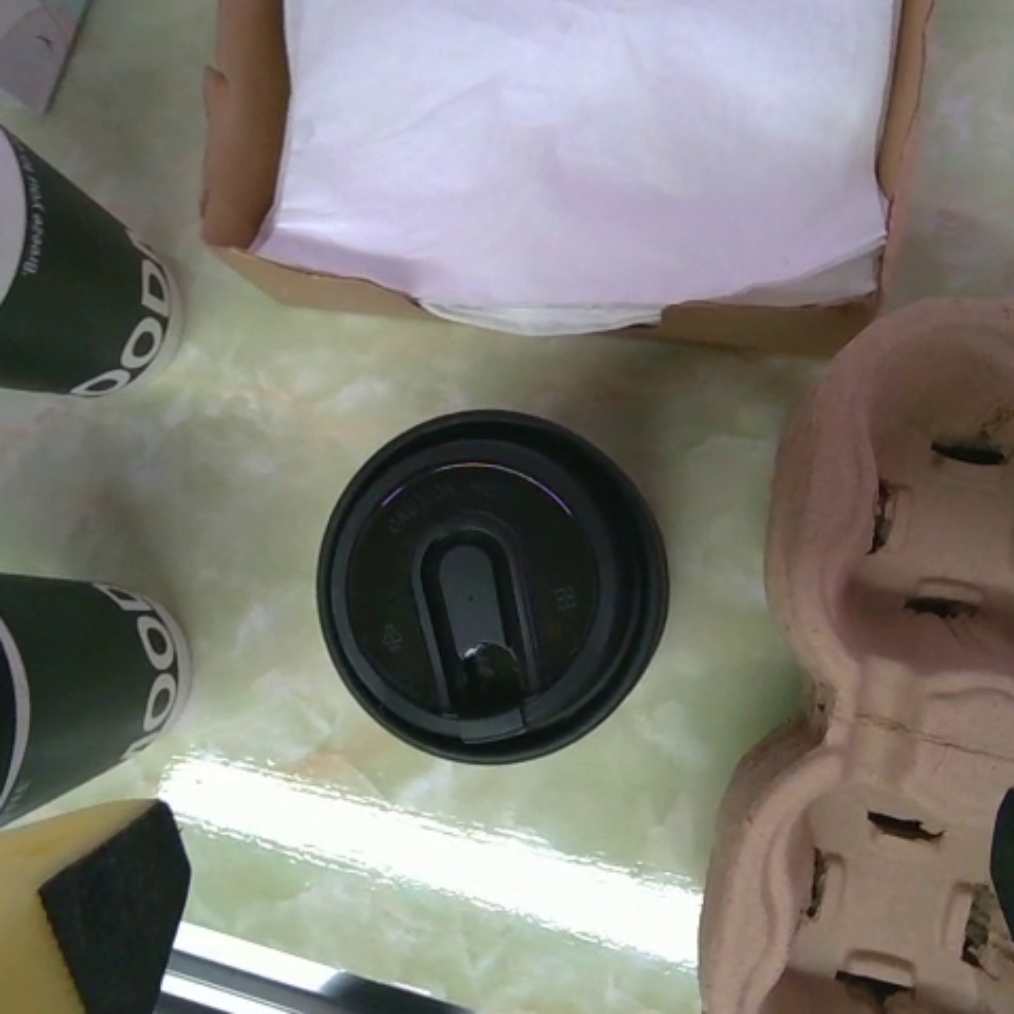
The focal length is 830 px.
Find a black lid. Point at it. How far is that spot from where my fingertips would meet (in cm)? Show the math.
Where the fingertips would meet: at (587, 830), depth ≈ 9.3 cm
Black lid: at (493, 581), depth ≈ 19.3 cm
Ahead = object depth - fingertip depth = 19.3 - 9.3 = 10.0 cm
Right of the fingertips ≈ -2.0 cm
Down from the fingertips ≈ -1.9 cm
Distance = sqrt(ahead^2 + right^2 + down^2) = sqrt(10.0^2 + (-2.0)^2 + (-1.9)^2) = 10.4 cm
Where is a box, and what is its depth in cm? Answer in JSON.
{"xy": [250, 74], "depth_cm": 26.5}
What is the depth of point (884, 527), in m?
0.237
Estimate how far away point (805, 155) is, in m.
0.263
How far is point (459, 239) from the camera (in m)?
0.266
